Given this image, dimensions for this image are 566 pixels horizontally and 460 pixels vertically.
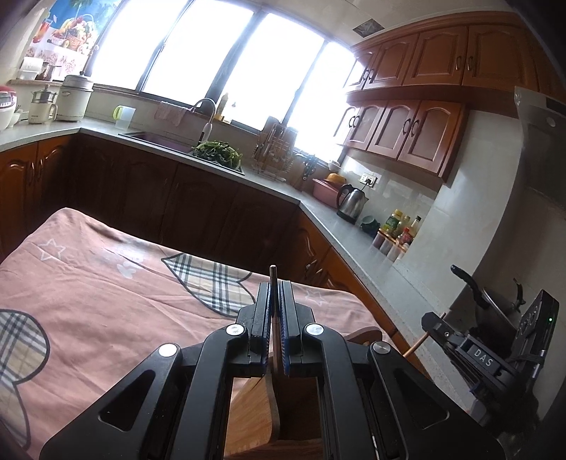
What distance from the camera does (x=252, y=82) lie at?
1540mm

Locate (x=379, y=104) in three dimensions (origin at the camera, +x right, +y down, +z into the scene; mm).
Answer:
(726, -867, 1175)

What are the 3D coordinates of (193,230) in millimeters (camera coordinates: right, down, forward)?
(-461, -10, 1216)

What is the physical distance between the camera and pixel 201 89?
4.855ft

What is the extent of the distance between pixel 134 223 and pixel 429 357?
1.46 metres

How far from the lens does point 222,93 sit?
152.6 cm

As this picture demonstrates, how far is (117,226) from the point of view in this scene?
1.09 m

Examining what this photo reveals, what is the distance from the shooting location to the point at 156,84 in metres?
1.36

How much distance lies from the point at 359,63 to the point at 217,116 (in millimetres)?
1247

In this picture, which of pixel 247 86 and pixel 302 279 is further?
pixel 247 86

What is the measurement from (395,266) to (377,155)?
2.230 ft

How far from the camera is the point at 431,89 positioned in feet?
2.23

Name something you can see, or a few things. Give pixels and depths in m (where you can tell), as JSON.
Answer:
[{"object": "wooden holder", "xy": [248, 407], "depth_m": 0.133}, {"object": "black handle", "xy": [471, 283]}, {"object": "dish rack", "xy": [274, 149], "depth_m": 1.466}, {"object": "thin wooden utensil handle", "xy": [273, 280]}, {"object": "pink cloth", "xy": [88, 283], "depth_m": 0.237}, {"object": "kettle", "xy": [350, 202], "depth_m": 1.369}]

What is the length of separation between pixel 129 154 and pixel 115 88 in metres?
1.05

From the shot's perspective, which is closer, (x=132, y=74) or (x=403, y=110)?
(x=403, y=110)

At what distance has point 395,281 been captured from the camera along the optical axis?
0.71m

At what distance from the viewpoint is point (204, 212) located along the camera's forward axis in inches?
46.56
